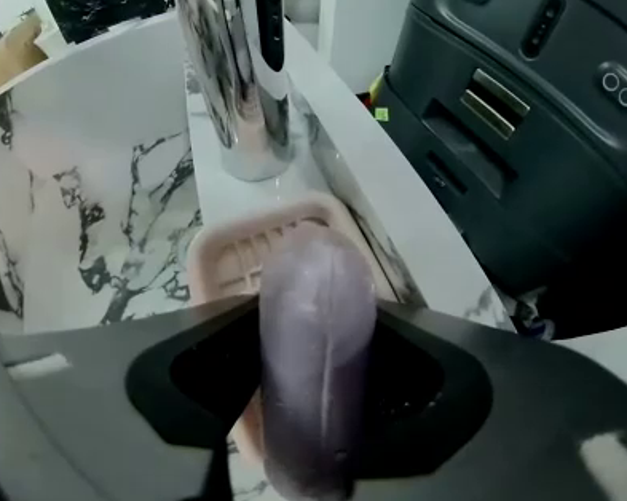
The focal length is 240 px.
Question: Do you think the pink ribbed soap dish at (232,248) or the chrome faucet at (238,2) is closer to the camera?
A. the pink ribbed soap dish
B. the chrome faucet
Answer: B.

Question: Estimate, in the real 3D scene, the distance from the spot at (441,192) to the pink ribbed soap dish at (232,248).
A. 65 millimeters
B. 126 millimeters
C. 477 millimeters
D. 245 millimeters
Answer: C.

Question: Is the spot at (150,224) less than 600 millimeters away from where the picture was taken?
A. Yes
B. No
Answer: A.

